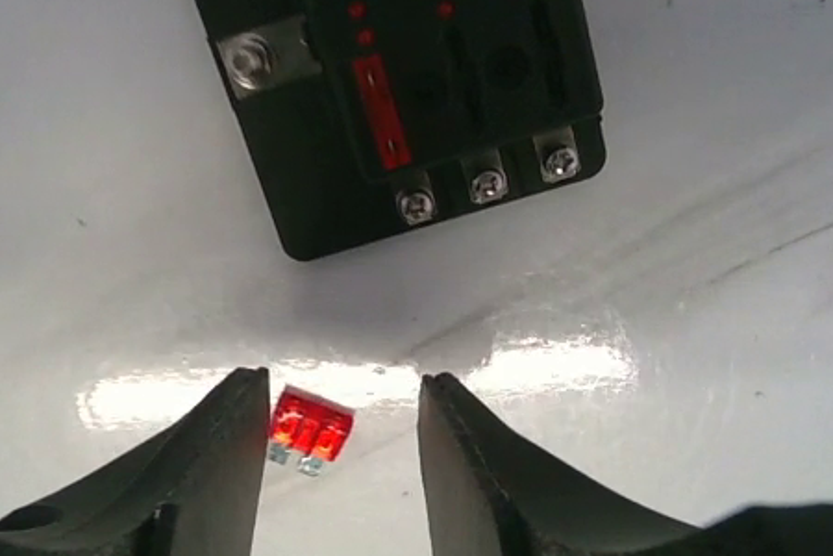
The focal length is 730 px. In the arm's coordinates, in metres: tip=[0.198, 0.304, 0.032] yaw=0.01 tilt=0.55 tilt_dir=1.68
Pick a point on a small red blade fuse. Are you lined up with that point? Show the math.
Small red blade fuse: pixel (308, 425)
Going straight down, the gripper lands at: (339, 344)
Gap right in the picture ≈ -0.008 m
Gap up in the picture ≈ -0.021 m
Picture right, in the arm's axes = (cos(yaw), sin(yaw)) = (cos(0.01), sin(0.01)) = (1.000, 0.010)
Picture up, in the arm's axes = (-sin(yaw), cos(yaw)) = (-0.010, 1.000)
Move = gap right · picture right + gap up · picture up = -0.008 · (1.000, 0.010) + (-0.021) · (-0.010, 1.000) = (-0.008, -0.021) m
Target = tip + move = (0.198, 0.304) + (-0.008, -0.021) = (0.190, 0.283) m
Distance to move = √((-0.008)² + (-0.021)²) = 0.022 m
Lined up (within 0.02 m)? 0.022 ≥ 0.02, so no
